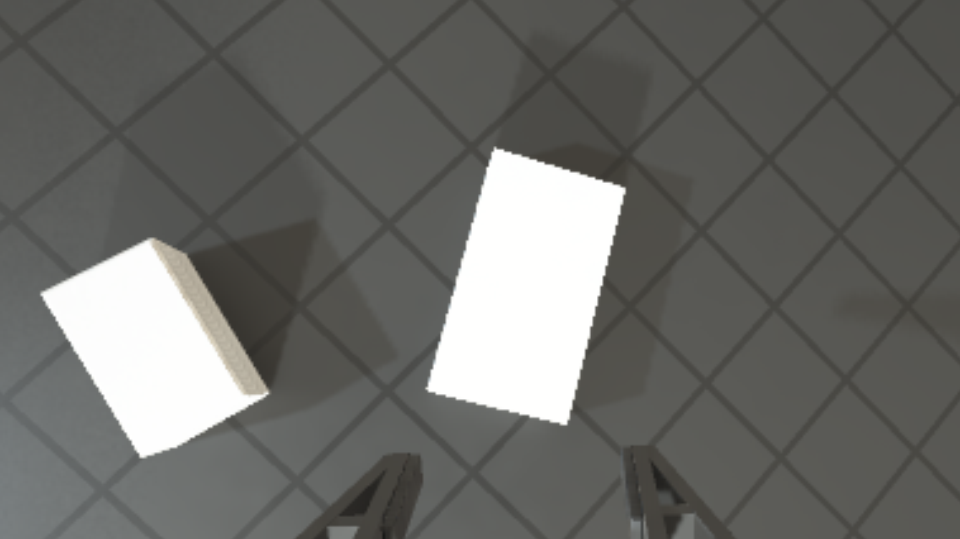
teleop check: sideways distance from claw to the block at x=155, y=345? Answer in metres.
left: 0.10 m
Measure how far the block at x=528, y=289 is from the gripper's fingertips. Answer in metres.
0.10 m
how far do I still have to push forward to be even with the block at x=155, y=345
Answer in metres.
0.07 m
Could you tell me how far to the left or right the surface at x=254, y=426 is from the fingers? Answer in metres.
left: 0.09 m
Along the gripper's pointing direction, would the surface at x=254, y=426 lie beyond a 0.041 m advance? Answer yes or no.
yes
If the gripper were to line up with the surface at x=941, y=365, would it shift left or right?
right
